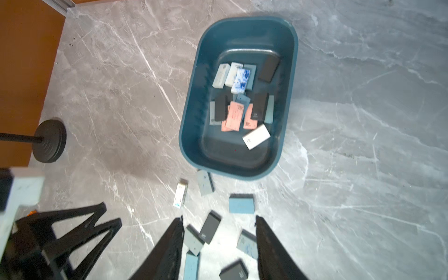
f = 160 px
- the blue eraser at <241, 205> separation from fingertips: 19.8 centimetres
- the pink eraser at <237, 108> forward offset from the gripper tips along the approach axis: 20.0 centimetres
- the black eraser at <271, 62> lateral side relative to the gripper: right
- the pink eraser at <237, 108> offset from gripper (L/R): 2.9 centimetres to the right
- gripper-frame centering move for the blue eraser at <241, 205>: 3.9 centimetres to the right / 13.8 centimetres down
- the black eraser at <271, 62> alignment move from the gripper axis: 9.5 centimetres to the right / 7.2 centimetres up
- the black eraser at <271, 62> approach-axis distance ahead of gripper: 25.7 centimetres
